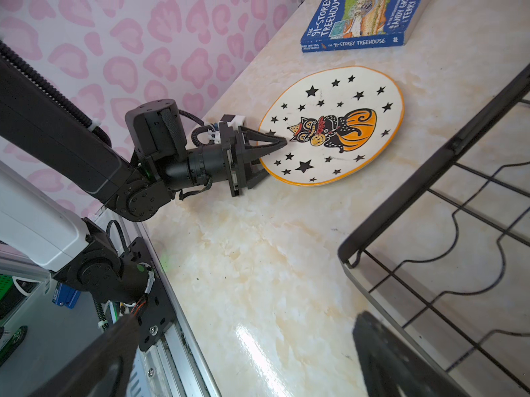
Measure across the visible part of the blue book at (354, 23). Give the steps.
Real size ≈ 19.5 cm
Edges: (308, 26), (418, 19)
Apparent size = √((418 − 308)² + (26 − 19)²) = 110 px
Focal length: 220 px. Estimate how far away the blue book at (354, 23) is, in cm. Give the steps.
Distance = focal length × real size ÷ apparent size = 220 × 19.5 ÷ 110 = 39.0 cm
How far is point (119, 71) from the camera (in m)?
0.50
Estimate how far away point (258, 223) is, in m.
0.35
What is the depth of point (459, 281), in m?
0.21
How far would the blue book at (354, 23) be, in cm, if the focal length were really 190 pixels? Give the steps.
Distance = focal length × real size ÷ apparent size = 190 × 19.5 ÷ 110 = 33.7 cm
